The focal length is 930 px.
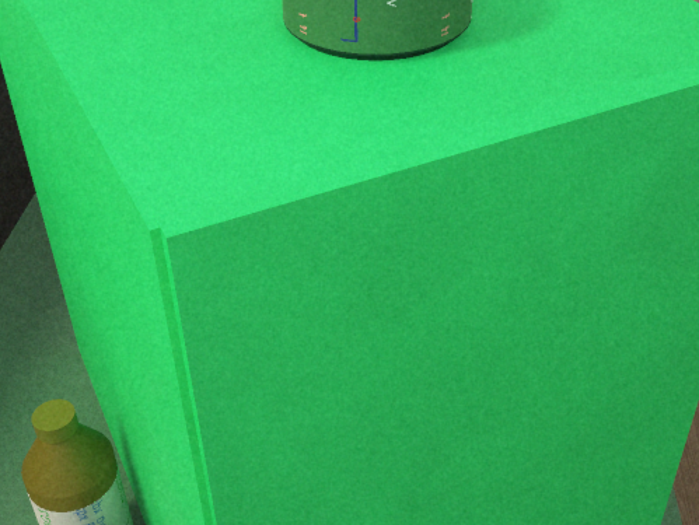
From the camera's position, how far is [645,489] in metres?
0.553

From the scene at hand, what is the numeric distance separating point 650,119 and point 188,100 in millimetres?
184

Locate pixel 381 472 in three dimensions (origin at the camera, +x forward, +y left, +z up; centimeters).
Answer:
(42.3, -1.5, -9.5)

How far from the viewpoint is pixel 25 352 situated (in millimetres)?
949

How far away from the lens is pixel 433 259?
35.9 centimetres

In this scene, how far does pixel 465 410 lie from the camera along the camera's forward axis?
1.395 ft

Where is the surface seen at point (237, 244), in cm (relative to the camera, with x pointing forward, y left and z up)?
(31.2, 3.8, 0.6)

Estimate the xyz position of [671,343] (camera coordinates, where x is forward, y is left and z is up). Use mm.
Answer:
(473, -164, -41)

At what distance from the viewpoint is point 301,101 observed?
0.367m

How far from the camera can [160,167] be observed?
331mm

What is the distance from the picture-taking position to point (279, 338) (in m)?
0.345

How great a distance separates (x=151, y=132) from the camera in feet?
1.151

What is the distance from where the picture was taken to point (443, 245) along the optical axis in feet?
1.172
